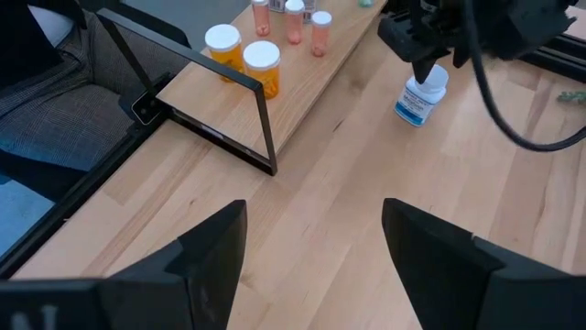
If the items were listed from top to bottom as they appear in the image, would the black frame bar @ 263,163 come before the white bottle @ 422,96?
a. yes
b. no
b.
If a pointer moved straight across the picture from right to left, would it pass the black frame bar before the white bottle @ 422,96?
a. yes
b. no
b.
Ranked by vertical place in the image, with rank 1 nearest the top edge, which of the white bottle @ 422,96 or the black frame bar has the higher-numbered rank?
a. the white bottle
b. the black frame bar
b.
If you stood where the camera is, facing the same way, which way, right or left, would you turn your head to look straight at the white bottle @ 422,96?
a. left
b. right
b.
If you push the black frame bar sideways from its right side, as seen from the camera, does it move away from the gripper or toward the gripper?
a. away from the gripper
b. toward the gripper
a.
